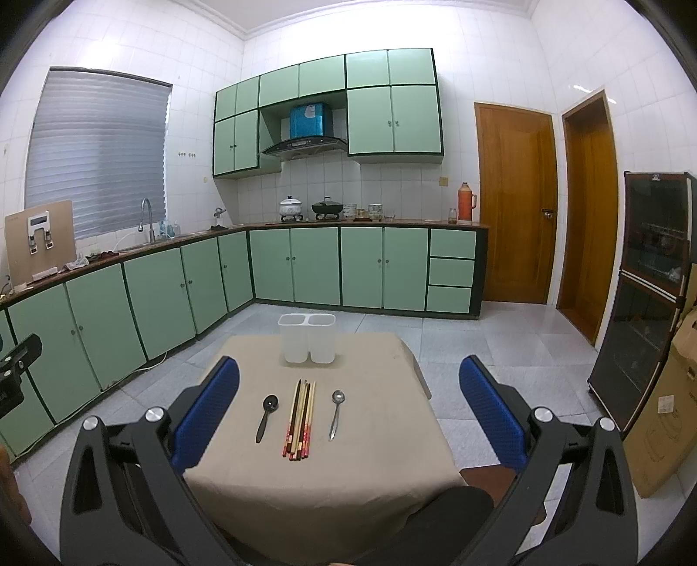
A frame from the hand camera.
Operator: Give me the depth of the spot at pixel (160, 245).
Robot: 147.9 centimeters
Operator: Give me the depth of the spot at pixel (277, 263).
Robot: 244.6 centimeters
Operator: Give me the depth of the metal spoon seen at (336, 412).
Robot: 53.1 centimeters
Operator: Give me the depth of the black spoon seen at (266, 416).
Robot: 50.7 centimeters
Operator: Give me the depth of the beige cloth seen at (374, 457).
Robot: 40.8 centimeters
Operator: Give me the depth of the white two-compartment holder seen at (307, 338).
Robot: 69.4 centimeters
